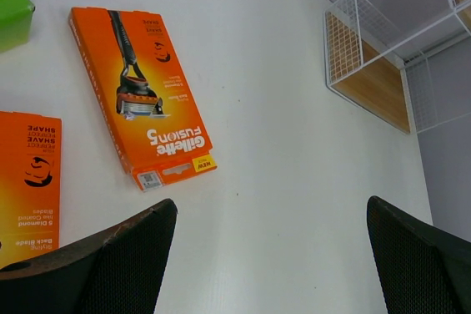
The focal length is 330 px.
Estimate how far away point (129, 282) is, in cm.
10.1
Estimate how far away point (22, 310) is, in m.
0.059
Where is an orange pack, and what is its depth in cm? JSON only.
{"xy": [156, 129], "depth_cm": 34.6}
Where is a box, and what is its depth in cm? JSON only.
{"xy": [17, 8], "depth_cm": 26.4}
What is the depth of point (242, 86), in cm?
47.9
